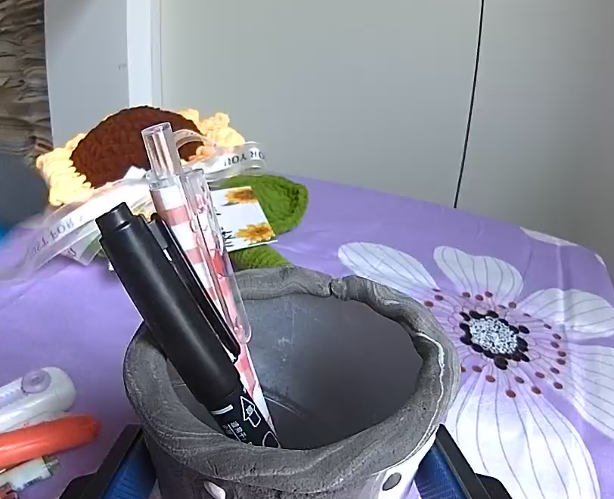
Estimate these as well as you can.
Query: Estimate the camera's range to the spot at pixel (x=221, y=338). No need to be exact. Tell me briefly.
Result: The spot at pixel (x=221, y=338) has a depth from the camera of 0.10 m.
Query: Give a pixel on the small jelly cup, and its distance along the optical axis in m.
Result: I can't tell, because I don't see any small jelly cup.
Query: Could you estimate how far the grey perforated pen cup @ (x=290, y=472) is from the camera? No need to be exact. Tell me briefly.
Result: From the lens, the grey perforated pen cup @ (x=290, y=472) is about 0.07 m away.
